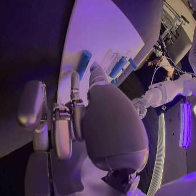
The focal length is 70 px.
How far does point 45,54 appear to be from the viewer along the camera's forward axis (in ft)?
0.235

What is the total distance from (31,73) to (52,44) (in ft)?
0.140

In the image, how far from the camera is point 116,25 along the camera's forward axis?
0.359 ft

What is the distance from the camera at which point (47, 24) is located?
0.048 meters

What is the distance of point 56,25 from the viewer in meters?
0.056

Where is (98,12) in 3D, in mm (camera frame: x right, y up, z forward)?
(3, 89, 73)

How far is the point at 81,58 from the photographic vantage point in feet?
0.391

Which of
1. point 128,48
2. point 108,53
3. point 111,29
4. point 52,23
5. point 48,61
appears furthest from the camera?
point 128,48

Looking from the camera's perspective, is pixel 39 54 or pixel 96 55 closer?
pixel 39 54

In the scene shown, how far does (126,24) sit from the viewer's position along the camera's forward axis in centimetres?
12.1

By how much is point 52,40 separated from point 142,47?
428 mm

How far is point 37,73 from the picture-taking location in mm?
78

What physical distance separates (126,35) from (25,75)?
216 millimetres

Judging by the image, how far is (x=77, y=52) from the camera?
0.103 metres

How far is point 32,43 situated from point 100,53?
0.123m

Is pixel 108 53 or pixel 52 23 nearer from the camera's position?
pixel 52 23

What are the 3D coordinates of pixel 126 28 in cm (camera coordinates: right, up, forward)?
(6.9, 12.2, 13.4)
